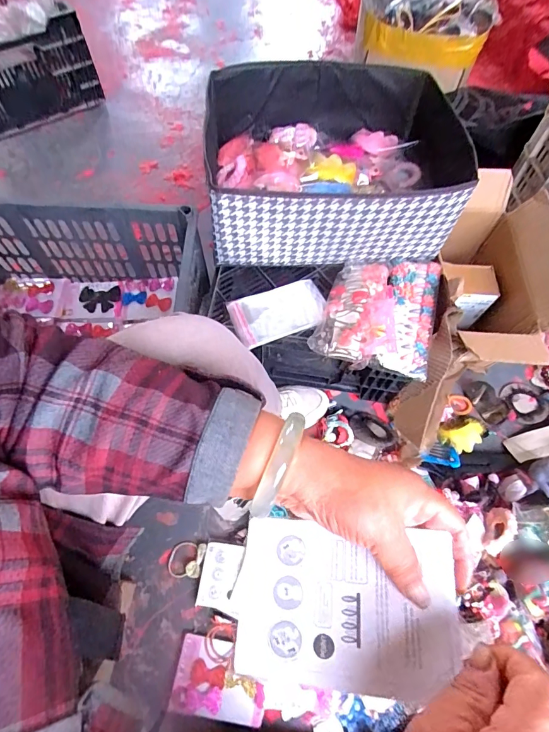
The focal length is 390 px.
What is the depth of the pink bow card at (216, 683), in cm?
59.8
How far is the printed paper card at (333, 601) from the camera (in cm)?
26.1
